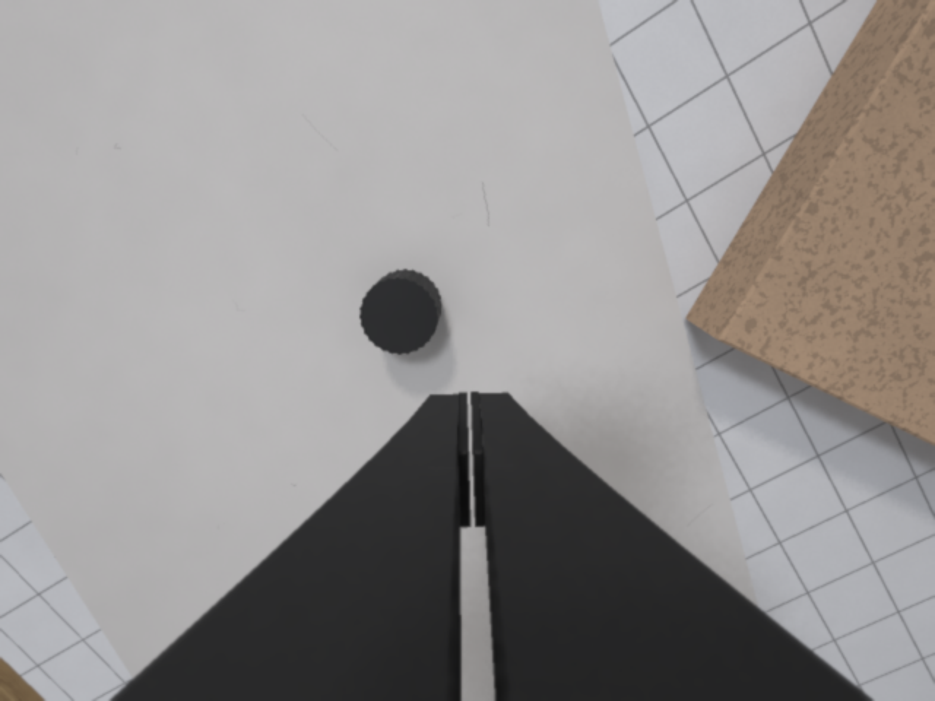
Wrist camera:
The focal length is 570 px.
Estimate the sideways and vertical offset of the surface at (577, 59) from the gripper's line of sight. right 0.030 meters and up 0.082 meters
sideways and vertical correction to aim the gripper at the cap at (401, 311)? left 0.019 meters and up 0.016 meters
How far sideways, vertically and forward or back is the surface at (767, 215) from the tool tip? right 0.081 meters, up 0.042 meters and forward 0.042 meters
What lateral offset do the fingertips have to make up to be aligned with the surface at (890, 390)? right 0.112 meters
